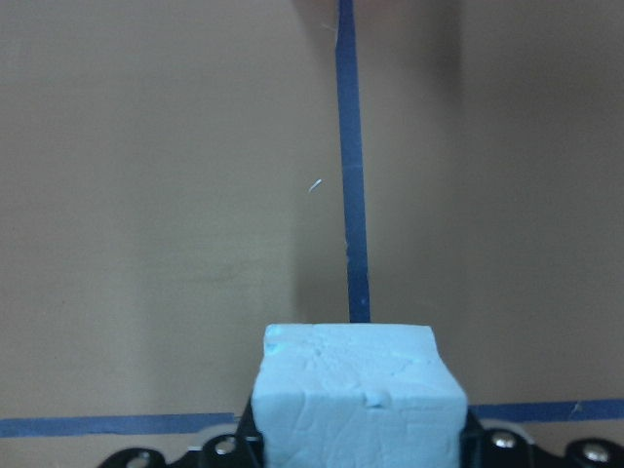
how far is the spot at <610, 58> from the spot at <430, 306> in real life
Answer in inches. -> From the spot at <430, 306> to the spot at <610, 58> it is 5.4 in.
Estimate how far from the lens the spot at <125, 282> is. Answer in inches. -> In this image, the depth of the spot at <125, 282> is roughly 8.7 in.
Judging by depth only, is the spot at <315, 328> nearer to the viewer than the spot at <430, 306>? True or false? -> true
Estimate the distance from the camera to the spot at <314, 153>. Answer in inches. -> The spot at <314, 153> has a depth from the camera of 8.4 in.
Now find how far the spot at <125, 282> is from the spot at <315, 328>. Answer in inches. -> The segment joining the spot at <315, 328> and the spot at <125, 282> has a length of 4.2 in.
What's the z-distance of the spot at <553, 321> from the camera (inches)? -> The estimated depth of the spot at <553, 321> from the camera is 8.3 in.
